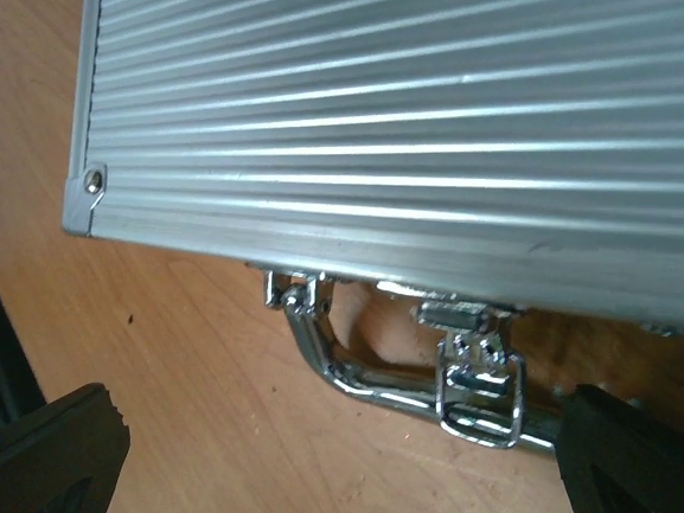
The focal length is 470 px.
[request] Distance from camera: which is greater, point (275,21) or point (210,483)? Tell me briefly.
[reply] Point (210,483) is farther.
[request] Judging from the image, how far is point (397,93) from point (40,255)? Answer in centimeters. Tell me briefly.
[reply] roughly 26.1 centimetres
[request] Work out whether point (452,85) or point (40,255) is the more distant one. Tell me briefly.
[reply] That would be point (40,255).
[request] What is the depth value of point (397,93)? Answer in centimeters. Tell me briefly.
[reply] Point (397,93) sits about 7.2 centimetres away.
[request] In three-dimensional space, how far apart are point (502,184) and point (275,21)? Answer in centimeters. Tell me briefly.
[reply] Estimated: 5.4 centimetres.
